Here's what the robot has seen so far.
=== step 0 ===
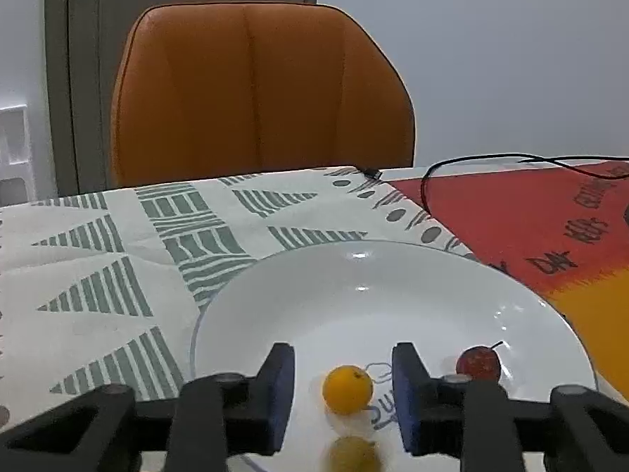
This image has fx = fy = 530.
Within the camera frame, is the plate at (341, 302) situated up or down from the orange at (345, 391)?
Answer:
up
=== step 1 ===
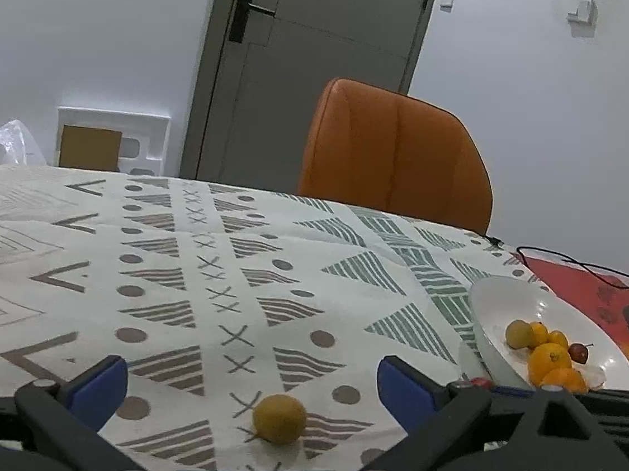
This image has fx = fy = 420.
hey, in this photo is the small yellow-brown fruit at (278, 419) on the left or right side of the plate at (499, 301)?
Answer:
left
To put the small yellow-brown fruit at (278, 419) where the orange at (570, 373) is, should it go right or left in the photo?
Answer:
right
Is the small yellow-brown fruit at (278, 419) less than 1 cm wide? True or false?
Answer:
false
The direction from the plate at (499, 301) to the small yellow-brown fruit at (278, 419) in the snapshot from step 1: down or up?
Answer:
down
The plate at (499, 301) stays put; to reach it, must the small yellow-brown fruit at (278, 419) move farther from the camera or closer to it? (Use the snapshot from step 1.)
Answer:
farther
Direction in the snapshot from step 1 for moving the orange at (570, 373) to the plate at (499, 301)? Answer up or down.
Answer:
up
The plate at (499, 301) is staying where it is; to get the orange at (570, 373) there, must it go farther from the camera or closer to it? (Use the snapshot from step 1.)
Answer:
farther
